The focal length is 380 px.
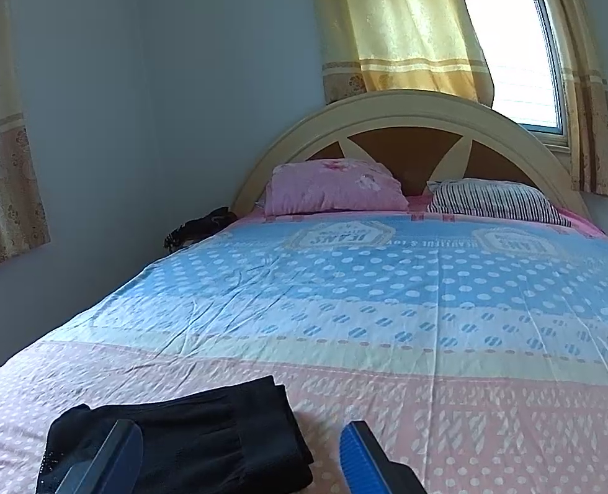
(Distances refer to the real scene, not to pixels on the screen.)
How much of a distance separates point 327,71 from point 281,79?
252 mm

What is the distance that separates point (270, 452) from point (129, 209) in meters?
1.947

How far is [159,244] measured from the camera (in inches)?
87.36

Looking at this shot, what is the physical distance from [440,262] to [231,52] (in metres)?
1.687

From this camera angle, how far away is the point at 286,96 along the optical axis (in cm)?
195.5

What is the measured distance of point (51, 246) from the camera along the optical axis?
4.709ft

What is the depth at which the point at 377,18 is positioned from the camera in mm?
1705

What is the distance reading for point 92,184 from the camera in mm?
1707

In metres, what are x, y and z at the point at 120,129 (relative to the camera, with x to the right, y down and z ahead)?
(-0.986, -0.708, 1.904)

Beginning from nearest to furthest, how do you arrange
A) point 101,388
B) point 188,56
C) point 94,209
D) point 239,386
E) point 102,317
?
point 239,386 → point 101,388 → point 102,317 → point 94,209 → point 188,56

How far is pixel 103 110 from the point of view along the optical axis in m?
1.776

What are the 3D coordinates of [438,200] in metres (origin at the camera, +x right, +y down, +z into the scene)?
(0.576, -0.214, 1.557)

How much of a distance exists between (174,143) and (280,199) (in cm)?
96.5

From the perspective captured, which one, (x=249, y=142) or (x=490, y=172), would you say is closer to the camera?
(x=490, y=172)

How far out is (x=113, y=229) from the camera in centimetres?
184.2

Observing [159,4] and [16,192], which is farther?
[159,4]

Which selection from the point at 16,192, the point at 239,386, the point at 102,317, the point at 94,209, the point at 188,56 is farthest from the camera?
the point at 188,56

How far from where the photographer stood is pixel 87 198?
5.478ft

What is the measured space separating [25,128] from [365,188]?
1.470m

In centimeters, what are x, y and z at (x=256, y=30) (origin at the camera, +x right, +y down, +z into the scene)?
(-20.1, -122.3, 187.7)

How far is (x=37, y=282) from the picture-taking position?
135.1 cm

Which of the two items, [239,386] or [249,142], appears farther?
[249,142]

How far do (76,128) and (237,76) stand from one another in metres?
0.901
